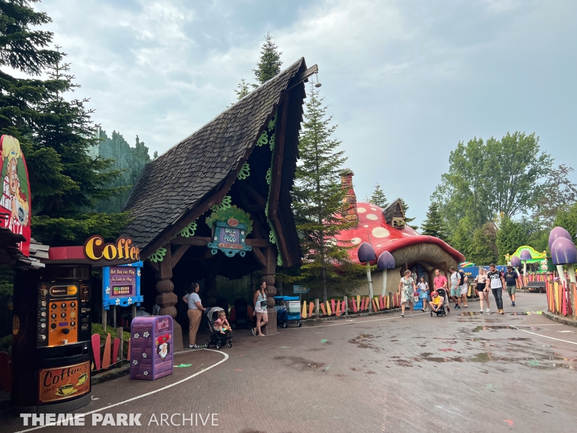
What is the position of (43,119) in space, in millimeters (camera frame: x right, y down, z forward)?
(-5441, -2152, 9483)

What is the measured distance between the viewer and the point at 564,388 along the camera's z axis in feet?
19.9

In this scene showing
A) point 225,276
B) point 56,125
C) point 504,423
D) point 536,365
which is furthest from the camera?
point 225,276

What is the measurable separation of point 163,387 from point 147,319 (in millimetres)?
1278

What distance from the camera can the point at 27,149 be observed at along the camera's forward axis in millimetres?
8332

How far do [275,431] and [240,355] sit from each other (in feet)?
16.3

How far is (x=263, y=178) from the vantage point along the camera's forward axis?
14.1 meters

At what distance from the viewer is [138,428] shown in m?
5.02

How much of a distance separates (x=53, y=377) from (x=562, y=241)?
582 inches

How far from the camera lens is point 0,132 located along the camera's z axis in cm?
814

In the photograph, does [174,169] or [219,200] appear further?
[174,169]

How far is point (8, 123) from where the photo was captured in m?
8.85

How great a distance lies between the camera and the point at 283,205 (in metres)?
13.8

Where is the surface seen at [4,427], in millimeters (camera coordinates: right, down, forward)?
(-3489, 2590, 5238)

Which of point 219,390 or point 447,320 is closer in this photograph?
point 219,390

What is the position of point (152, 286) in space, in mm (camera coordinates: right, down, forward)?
(-5138, 2655, 16098)

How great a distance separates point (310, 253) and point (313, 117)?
652 cm

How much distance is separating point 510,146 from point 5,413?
66956 mm

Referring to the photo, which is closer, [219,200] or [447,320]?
[219,200]

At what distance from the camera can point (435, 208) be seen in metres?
34.7

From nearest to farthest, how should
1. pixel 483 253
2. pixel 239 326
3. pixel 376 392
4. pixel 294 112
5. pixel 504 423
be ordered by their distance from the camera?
pixel 504 423 < pixel 376 392 < pixel 294 112 < pixel 239 326 < pixel 483 253

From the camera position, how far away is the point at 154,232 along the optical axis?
10.3 m

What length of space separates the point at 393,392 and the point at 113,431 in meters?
3.69
